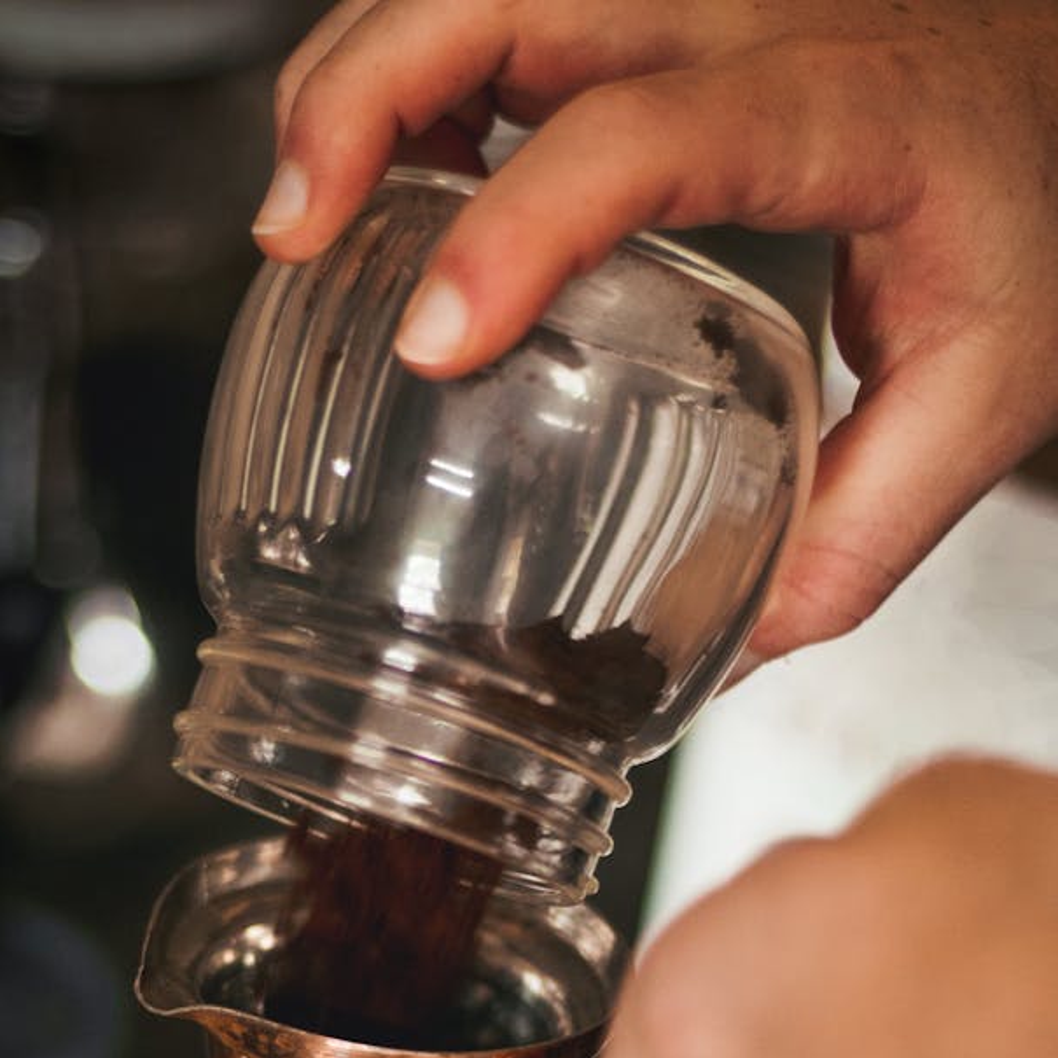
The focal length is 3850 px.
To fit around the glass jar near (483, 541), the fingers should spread 0.08m.
